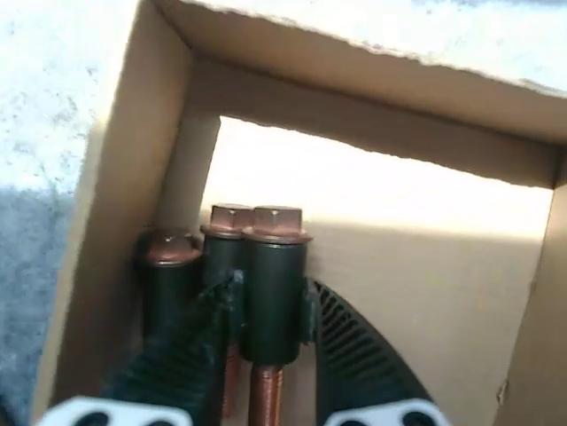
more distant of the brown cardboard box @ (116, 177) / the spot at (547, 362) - The spot at (547, 362).
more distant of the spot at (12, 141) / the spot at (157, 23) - The spot at (12, 141).
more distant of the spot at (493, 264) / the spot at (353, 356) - The spot at (493, 264).
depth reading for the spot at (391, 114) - 15 centimeters.
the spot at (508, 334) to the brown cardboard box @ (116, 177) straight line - 15 centimeters.
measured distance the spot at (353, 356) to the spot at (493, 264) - 9 centimeters.
